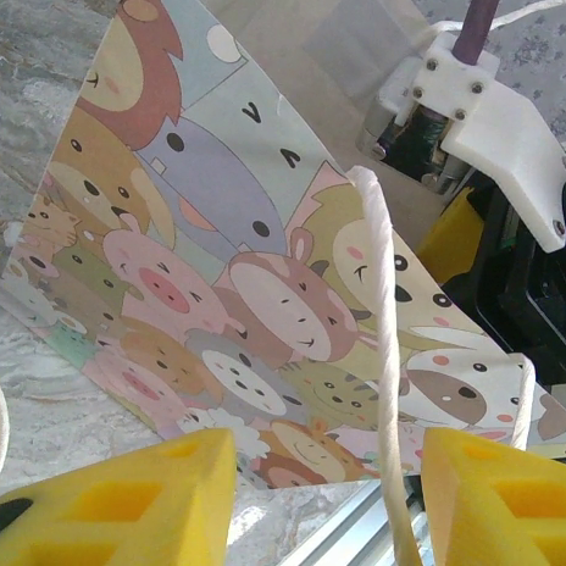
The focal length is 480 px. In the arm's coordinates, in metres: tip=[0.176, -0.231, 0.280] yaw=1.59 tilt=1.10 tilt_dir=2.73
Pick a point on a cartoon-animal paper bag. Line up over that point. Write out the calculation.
Cartoon-animal paper bag: pixel (189, 261)
Where the gripper would land: (40, 504)
Error right in the picture ≈ -0.002 m
Error up in the picture ≈ 0.080 m
Picture right, in the arm's axes = (cos(yaw), sin(yaw)) = (cos(1.59), sin(1.59)) = (-0.019, 1.000)
Picture up, in the arm's axes = (-sin(yaw), cos(yaw)) = (-1.000, -0.019)
Move = error right × picture right + error up × picture up = -0.002 × (-0.019, 1.000) + 0.080 × (-1.000, -0.019) = (-0.080, -0.004) m
New position = tip + move = (0.176, -0.231) + (-0.080, -0.004) = (0.096, -0.235) m
Length of the move = √((-0.080)² + (-0.004)²) = 0.080 m
Lined up to begin with (within 0.02 m)? 0.080 ≥ 0.02, so no
